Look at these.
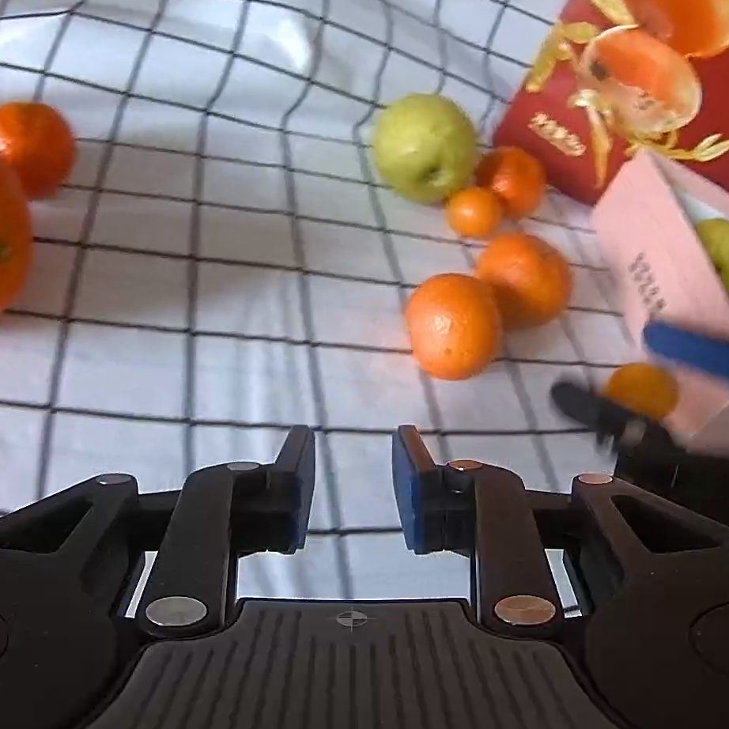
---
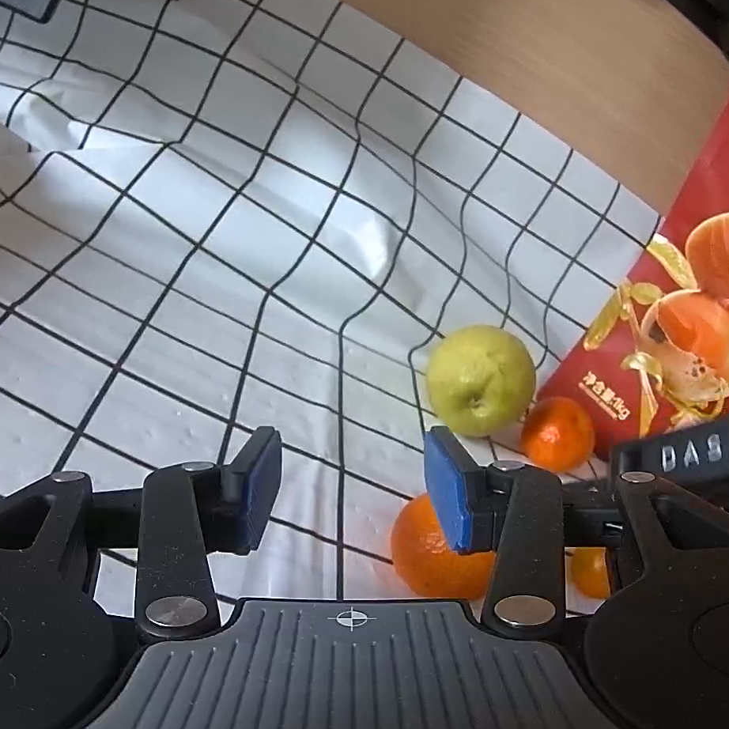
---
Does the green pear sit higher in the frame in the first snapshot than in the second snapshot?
yes
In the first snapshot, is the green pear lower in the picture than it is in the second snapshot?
no
